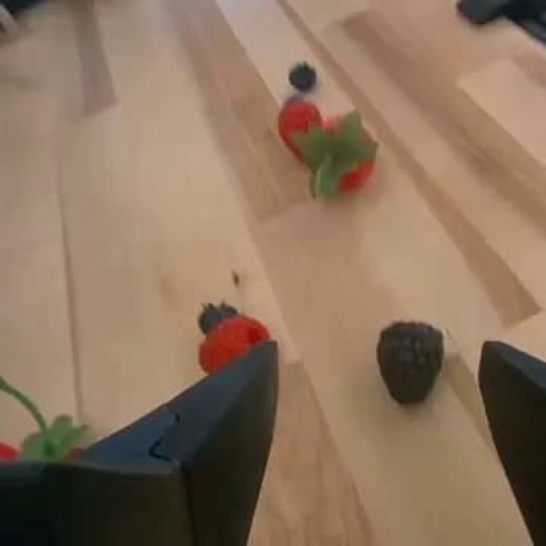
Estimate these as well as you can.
To get the blackberry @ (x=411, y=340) centred in the shot as soon as possible, should the camera turn right or left?
(A) right
(B) left
A
Cutting the photo along a vertical line between the small red strawberry @ (x=301, y=108) and the blackberry, which half, left or right, would the blackberry end up in?
(A) left
(B) right
B
With equal real widths, which would appear narrower in the image: the blackberry or the small red strawberry @ (x=301, y=108)?
(A) the small red strawberry
(B) the blackberry
A
Discarding the one that sits higher in the picture, which of the blackberry or the dark round berry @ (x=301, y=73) is kept?
(A) the blackberry
(B) the dark round berry
A
In a depth map where nearer surfaces are rendered brighter, which of the blackberry or the dark round berry would appear darker?
(A) the blackberry
(B) the dark round berry
B
Treating the picture as a map oriented with south at the top, which is further south: the small red strawberry @ (x=301, y=108) or the blackberry?
(A) the blackberry
(B) the small red strawberry
B
